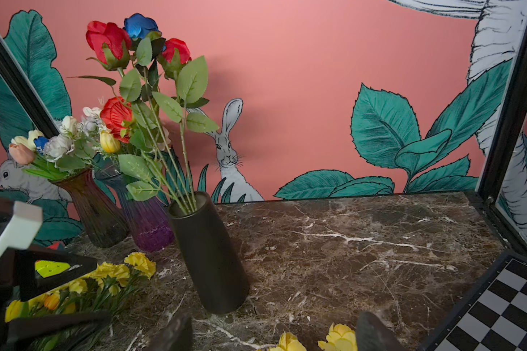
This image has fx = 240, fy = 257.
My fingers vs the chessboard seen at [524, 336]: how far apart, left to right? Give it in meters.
Best guess: 0.325 m to the right.
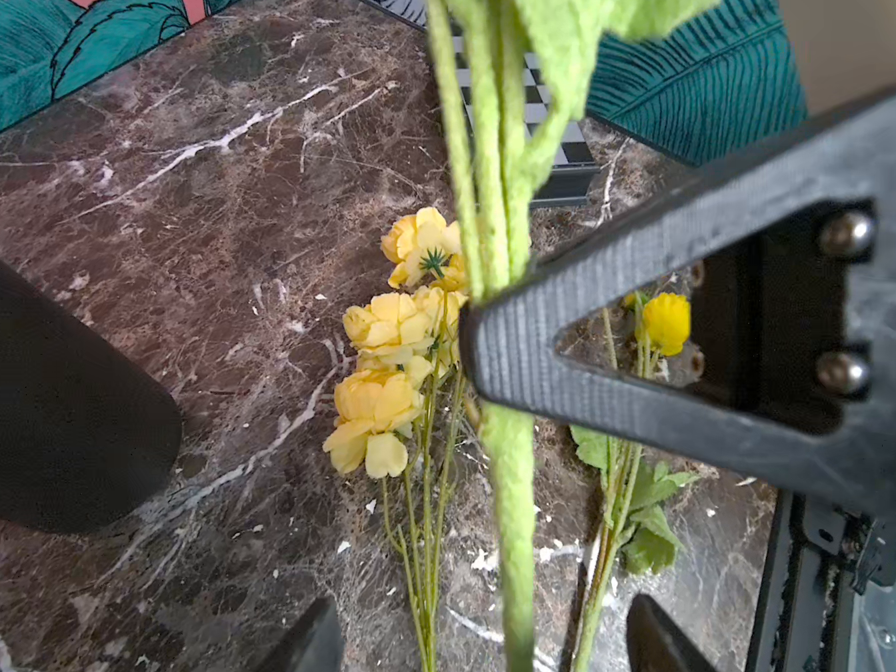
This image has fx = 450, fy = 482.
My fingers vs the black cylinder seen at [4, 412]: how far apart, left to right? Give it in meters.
Best guess: 0.194 m to the left.
